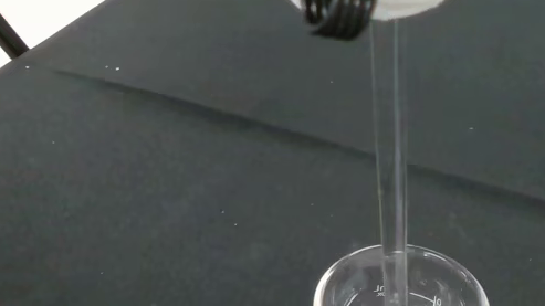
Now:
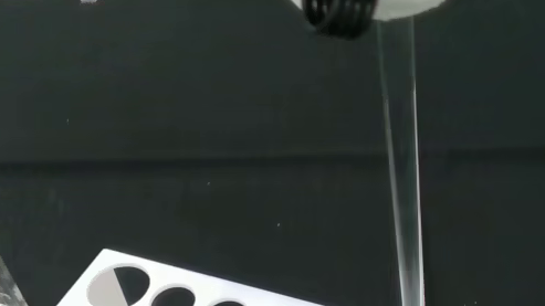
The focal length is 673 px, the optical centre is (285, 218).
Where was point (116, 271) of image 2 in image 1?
out of view
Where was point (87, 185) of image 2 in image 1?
[498, 227]
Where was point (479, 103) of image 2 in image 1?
out of view
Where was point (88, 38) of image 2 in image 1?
[498, 41]
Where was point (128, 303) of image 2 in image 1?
out of view
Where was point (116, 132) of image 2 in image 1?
[534, 168]
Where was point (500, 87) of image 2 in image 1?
out of view
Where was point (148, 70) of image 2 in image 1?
out of view
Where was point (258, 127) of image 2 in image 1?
out of view
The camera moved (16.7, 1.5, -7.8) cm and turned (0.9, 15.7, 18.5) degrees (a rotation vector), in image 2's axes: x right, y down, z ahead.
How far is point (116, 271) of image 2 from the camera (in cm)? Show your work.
In image 1: out of view, so can't triangulate
Depth by eye: about 35.6 cm
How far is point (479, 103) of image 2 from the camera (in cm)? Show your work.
In image 1: out of view, so can't triangulate
Depth by eye: about 57.4 cm
